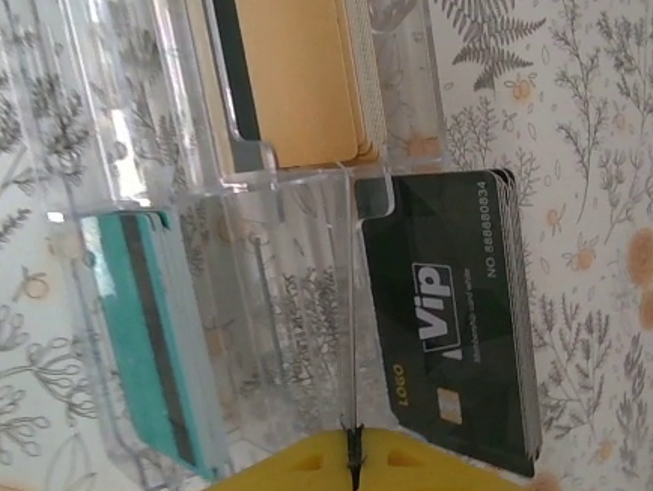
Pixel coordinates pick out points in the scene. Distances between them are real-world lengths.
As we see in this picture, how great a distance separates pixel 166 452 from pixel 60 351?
53 millimetres

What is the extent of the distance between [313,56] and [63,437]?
0.541 ft

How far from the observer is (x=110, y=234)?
19.6 cm

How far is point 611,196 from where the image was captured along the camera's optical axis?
37.8cm

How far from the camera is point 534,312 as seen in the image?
348 millimetres

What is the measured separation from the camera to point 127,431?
23.1 cm

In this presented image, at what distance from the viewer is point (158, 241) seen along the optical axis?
0.577ft

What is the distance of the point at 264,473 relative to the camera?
0.077 meters

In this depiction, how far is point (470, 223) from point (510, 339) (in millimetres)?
36

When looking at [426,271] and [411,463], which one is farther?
[426,271]

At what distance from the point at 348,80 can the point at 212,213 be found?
10.4 centimetres

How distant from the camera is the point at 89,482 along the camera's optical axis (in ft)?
0.740

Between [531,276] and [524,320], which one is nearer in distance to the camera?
[524,320]

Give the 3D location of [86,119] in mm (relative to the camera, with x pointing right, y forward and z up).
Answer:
(-86, 213, 45)

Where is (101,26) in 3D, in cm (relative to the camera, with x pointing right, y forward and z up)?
(-8.1, 21.3, 7.9)

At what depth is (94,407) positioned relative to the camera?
0.224 metres

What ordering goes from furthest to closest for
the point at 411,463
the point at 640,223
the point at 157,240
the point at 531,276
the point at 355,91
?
1. the point at 640,223
2. the point at 531,276
3. the point at 157,240
4. the point at 355,91
5. the point at 411,463

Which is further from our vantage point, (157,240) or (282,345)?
(282,345)

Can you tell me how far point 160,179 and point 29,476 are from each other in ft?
0.386

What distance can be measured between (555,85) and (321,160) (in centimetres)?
23.2

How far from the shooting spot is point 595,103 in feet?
1.185

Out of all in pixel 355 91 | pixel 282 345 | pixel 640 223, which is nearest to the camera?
pixel 355 91

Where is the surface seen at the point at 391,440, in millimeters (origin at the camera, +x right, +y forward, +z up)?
(10, 86, -28)
